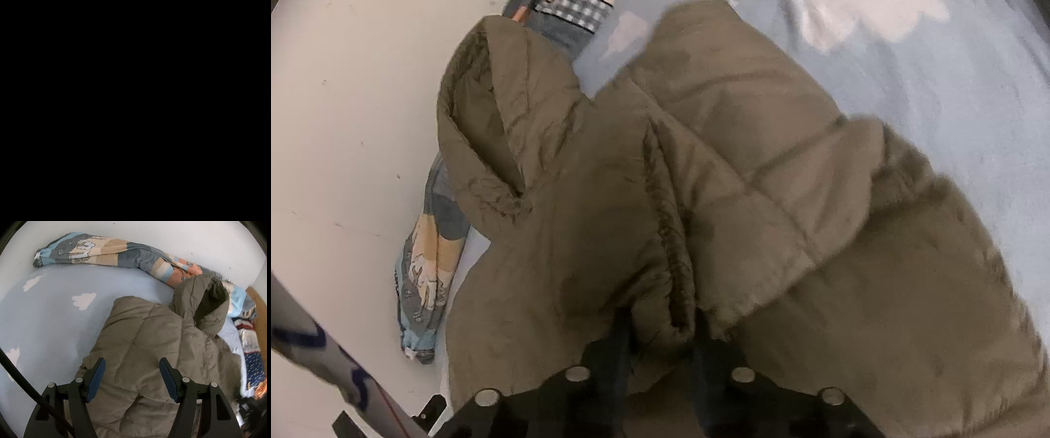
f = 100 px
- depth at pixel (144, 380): 13 cm
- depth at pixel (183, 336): 18 cm
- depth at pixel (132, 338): 16 cm
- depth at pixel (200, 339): 19 cm
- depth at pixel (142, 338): 16 cm
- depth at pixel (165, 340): 17 cm
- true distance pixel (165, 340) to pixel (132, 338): 6 cm
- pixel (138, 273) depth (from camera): 45 cm
